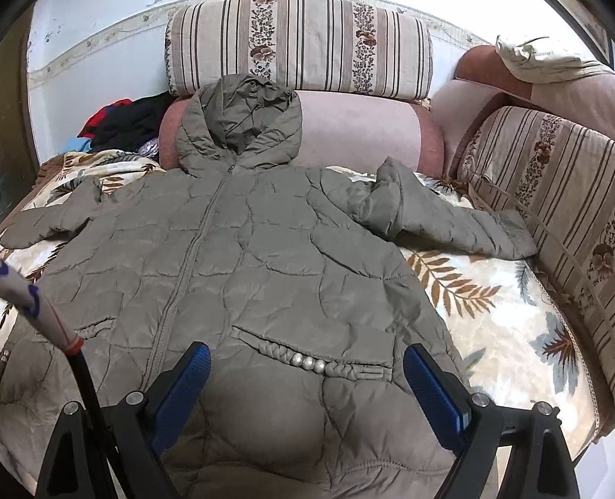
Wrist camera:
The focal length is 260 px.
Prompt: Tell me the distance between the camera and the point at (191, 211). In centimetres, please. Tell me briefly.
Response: Maybe 37.2 centimeters.

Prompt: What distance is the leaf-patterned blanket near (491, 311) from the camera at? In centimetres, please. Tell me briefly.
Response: About 27.9 centimeters.

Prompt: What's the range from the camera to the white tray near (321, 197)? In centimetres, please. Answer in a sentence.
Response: I don't see a white tray.

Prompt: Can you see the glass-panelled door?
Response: No.

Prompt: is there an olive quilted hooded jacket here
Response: Yes.

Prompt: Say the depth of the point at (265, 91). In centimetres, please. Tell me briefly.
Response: Roughly 52.6 centimeters from the viewpoint.

